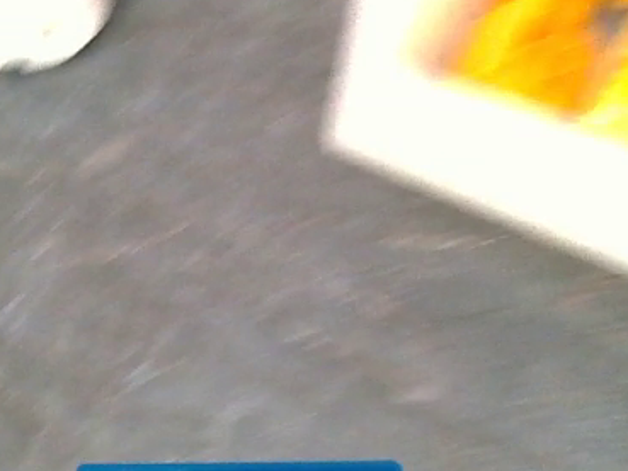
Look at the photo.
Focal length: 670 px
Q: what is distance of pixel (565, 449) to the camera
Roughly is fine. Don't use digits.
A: One hundred ninety millimetres.
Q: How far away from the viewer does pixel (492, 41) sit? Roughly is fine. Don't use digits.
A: Two hundred twenty-four millimetres.
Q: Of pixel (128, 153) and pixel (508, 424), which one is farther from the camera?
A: Pixel (128, 153).
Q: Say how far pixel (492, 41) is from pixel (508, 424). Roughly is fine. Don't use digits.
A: One hundred twenty millimetres.
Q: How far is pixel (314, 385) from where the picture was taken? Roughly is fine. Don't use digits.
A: Two hundred ten millimetres.
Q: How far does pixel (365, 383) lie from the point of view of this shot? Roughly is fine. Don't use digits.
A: Two hundred eight millimetres.
